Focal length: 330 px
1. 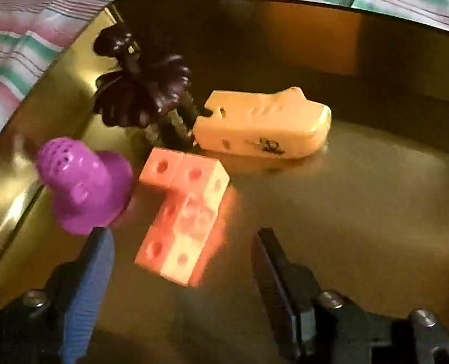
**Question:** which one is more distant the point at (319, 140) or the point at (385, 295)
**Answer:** the point at (319, 140)

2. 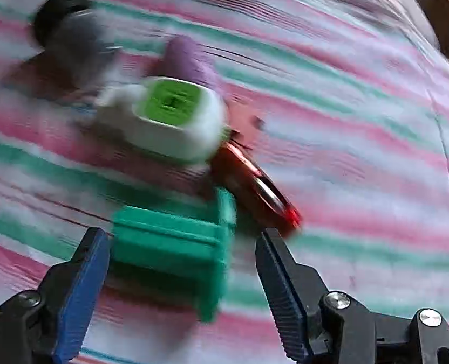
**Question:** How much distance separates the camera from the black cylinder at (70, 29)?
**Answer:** 19.4 centimeters

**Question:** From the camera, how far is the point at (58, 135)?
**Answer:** 20.0 centimeters

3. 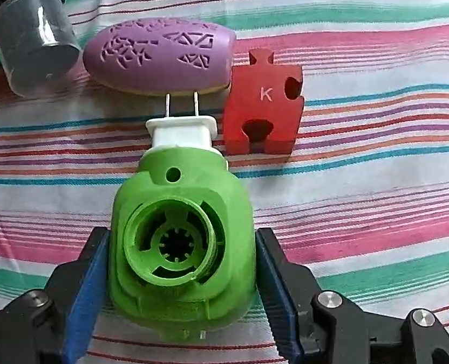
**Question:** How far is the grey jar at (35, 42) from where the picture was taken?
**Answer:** 12.6 centimeters

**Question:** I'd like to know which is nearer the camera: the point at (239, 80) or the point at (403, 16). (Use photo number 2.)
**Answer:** the point at (239, 80)

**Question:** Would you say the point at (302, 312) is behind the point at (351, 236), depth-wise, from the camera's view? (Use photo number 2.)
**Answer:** no

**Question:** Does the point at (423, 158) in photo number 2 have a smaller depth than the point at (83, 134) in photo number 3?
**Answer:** no

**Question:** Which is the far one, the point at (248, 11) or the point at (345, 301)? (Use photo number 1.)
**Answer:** the point at (248, 11)

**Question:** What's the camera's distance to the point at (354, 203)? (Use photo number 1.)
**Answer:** 15.9 centimeters

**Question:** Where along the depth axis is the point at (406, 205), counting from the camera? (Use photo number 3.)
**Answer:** 13.0 centimeters

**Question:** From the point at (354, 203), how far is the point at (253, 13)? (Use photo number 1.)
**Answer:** 12.0 centimeters

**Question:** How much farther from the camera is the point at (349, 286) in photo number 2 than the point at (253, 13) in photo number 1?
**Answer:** 3.6 centimeters

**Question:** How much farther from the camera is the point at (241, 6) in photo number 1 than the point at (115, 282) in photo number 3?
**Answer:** 7.3 centimeters

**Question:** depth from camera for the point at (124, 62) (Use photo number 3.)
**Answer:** 13.3 centimeters

